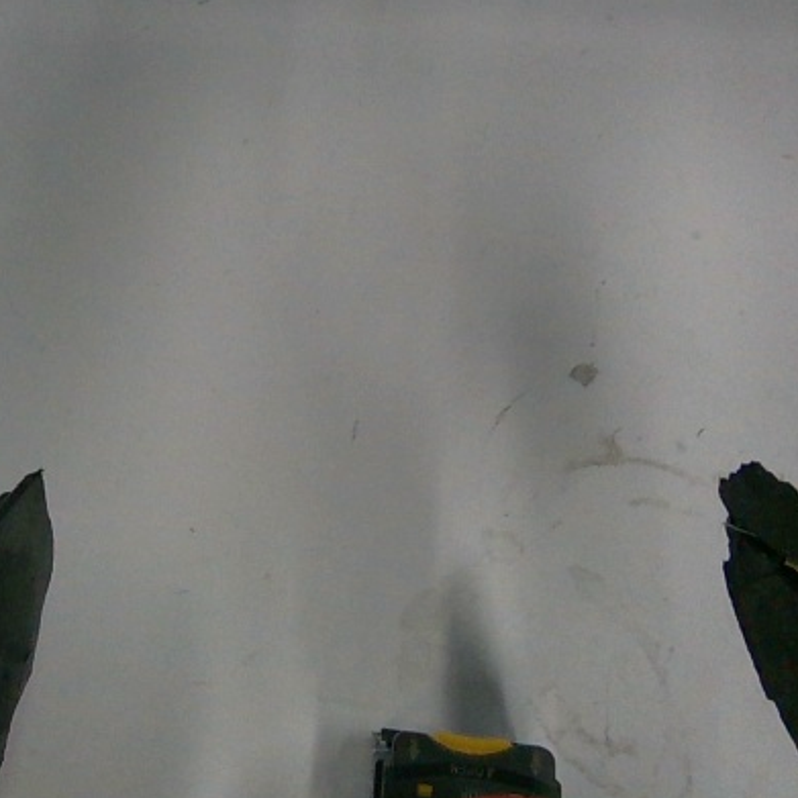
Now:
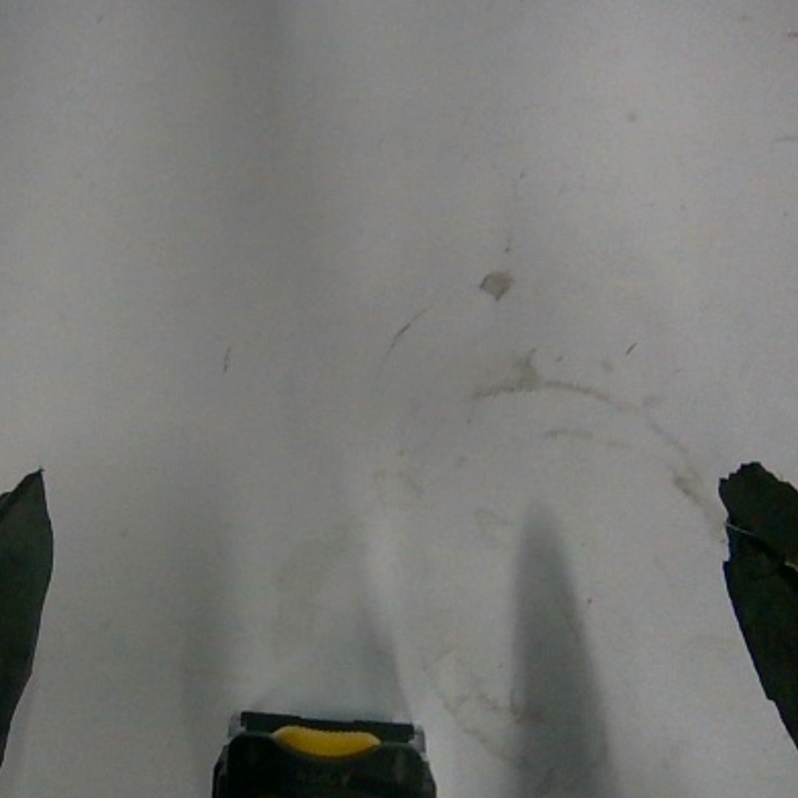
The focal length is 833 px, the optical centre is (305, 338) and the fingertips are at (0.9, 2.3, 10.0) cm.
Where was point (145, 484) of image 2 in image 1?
[284, 535]
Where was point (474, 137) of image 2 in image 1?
[560, 251]
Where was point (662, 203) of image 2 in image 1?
[724, 308]
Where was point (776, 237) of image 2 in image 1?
out of view
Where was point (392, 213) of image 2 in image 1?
[492, 312]
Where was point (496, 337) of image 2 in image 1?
[585, 419]
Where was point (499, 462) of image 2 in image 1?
[589, 525]
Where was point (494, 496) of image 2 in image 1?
[587, 555]
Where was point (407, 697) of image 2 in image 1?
[515, 728]
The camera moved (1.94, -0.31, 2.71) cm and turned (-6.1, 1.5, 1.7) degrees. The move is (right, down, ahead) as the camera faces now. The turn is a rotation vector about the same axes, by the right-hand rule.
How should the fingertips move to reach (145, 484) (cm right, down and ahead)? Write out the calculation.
In image 1: (284, 535)
Lens distortion: small
Corrected for the turn = (284, 535) rotated by (6.1, -1.5, -1.7) degrees = (267, 444)
Disparity in x = 267 − 145 = 122 px
Pixels from centre = 267 − 305 = -38 px
Depth = (focal length × move right − pixels from centre × move ahead) / disparity = (833 × 1.94 − (-38) × 2.71) / 122 = (1616.02 − (-102.98)) / 122 = 1719 / 122 = 14.1 cm
Right of the camera = (x − centre x) × depth / focal length = (145 − 305) × 14.1 / 833 = -2.7 cm
Down from the camera = (y − centre y) × depth / focal length = (484 − 338) × 14.1 / 833 = 2.5 cm
Offset = (right, down, depth) − fingertips = (-2.7, 2.5, 14.1) − (0.9, 2.3, 10.0) = (-3.6, 0.2, 4.1) cm
Between the fingers? no
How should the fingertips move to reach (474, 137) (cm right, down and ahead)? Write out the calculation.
In image 1: (560, 251)
Lens distortion: small
Corrected for the turn = (560, 251) rotated by (6.1, -1.5, -1.7) degrees = (536, 154)
Disparity in x = 536 − 474 = 62 px
Pixels from centre = 536 − 305 = 231 px
Depth = (focal length × move right − pixels from centre × move ahead) / disparity = (833 × 1.94 − 231 × 2.71) / 62 = (1616.02 − 626.01) / 62 = 990.01 / 62 = 16.0 cm
Right of the camera = (x − centre x) × depth / focal length = (474 − 305) × 16.0 / 833 = 3.2 cm
Down from the camera = (y − centre y) × depth / focal length = (137 − 338) × 16.0 / 833 = -3.9 cm
Offset = (right, down, depth) − fingertips = (3.2, -3.9, 16.0) − (0.9, 2.3, 10.0) = (2.3, -6.2, 6.0) cm
Between the fingers? no
